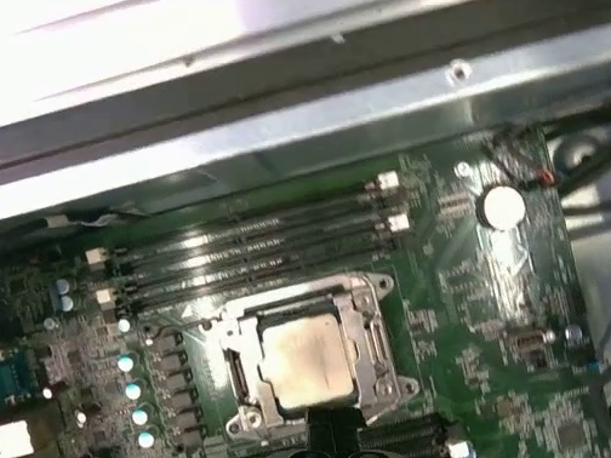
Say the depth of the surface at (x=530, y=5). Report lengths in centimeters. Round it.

Maybe 10cm.

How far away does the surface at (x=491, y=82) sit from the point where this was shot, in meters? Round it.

I'd estimate 0.10m.

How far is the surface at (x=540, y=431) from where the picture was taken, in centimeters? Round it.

25cm.

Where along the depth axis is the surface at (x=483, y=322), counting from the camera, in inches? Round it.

10in or so.

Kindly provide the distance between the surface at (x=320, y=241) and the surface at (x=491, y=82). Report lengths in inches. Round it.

Roughly 6in in a straight line.

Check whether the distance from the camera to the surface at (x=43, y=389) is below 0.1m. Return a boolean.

False

